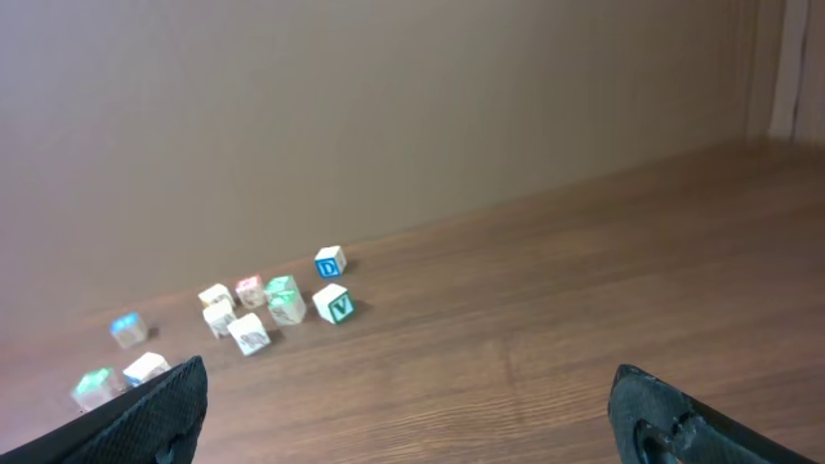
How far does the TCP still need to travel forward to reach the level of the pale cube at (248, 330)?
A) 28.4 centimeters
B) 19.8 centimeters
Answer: A)
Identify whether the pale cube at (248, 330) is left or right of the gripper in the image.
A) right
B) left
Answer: B)
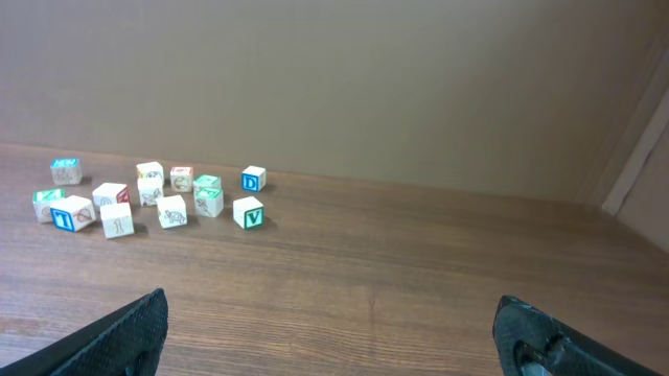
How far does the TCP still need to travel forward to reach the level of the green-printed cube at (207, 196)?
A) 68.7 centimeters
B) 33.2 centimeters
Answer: B)
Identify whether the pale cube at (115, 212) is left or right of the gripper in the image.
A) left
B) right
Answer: A)
